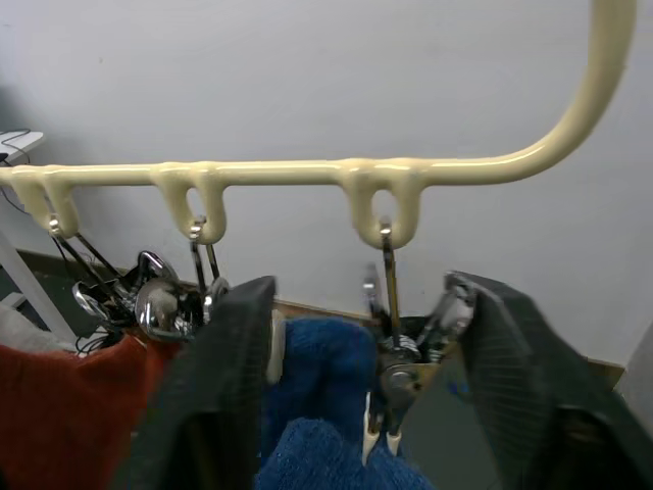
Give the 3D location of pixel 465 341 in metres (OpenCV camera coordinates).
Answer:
(0.032, 0.024, 0.092)

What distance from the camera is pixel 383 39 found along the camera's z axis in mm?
696

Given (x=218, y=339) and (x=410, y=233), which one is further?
(x=410, y=233)

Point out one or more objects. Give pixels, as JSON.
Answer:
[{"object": "clip", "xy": [394, 377]}]

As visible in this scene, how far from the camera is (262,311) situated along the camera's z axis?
84 mm

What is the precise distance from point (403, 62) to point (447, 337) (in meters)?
0.704

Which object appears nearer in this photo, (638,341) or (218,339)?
(218,339)

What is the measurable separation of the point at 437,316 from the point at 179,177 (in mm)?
84

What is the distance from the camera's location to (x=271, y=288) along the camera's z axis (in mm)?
100

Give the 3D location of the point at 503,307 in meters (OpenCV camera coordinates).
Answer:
(0.035, 0.013, 0.078)

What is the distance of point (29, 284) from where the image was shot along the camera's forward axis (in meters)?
0.977

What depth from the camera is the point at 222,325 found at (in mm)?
76

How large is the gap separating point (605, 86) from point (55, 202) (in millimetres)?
169

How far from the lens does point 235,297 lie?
0.086 metres

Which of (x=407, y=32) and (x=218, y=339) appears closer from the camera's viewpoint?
(x=218, y=339)

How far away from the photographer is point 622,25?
3.19 inches

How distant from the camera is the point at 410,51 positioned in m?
0.695

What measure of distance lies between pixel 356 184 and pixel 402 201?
0.045 ft
